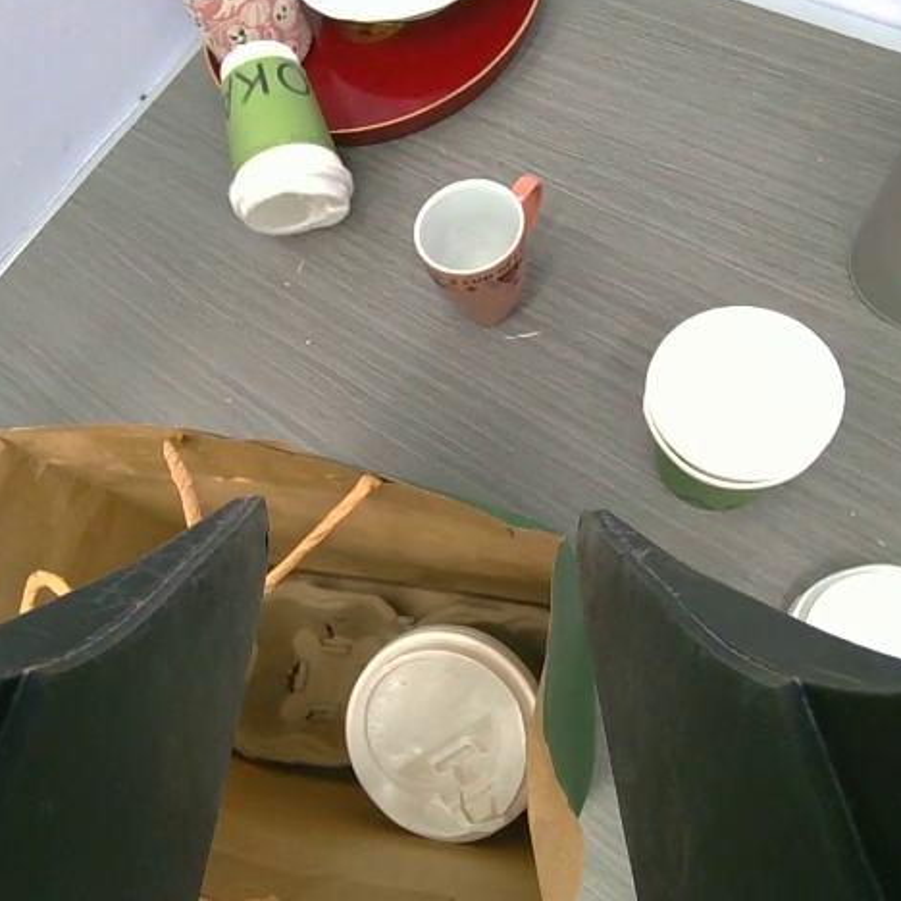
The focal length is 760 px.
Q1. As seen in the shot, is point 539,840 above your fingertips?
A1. No.

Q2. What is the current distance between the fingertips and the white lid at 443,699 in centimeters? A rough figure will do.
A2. Distance is 19 centimetres.

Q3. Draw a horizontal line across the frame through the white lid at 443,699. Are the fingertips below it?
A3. No.

